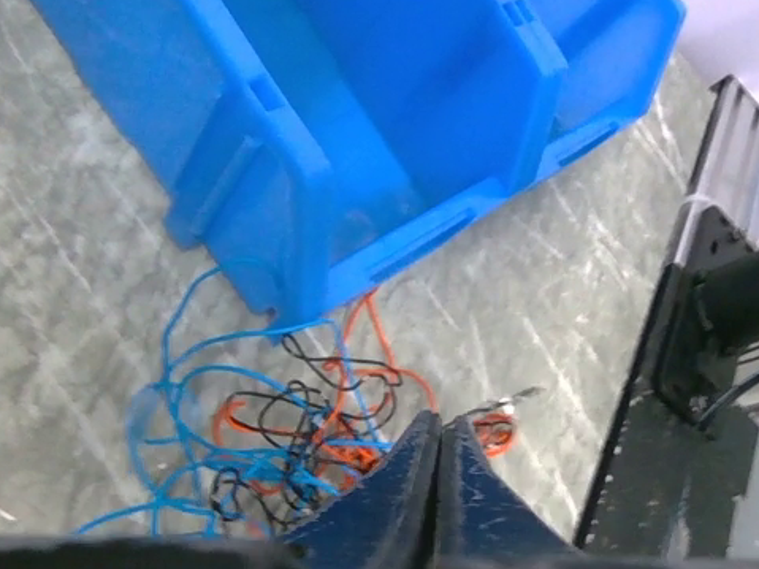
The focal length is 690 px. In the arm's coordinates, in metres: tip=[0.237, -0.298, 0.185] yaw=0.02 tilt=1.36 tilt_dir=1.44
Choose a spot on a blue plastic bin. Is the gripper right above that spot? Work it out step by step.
Blue plastic bin: pixel (346, 99)
Going straight down, the gripper lands at: (226, 530)
Error right in the picture ≈ 0.026 m
Error up in the picture ≈ 0.236 m
Picture right, in the arm's axes = (cos(yaw), sin(yaw)) = (cos(0.02), sin(0.02)) = (1.000, 0.020)
Picture up, in the arm's axes = (-sin(yaw), cos(yaw)) = (-0.020, 1.000)
Move = error right * picture right + error up * picture up = 0.026 * (1.000, 0.020) + 0.236 * (-0.020, 1.000) = (0.021, 0.237) m
Goal = tip + move = (0.237, -0.298) + (0.021, 0.237) = (0.258, -0.061) m
Length of the move = sqrt(0.021^2 + 0.237^2) = 0.238 m
Lined up (within 0.02 m)? 0.238 >= 0.02, so no
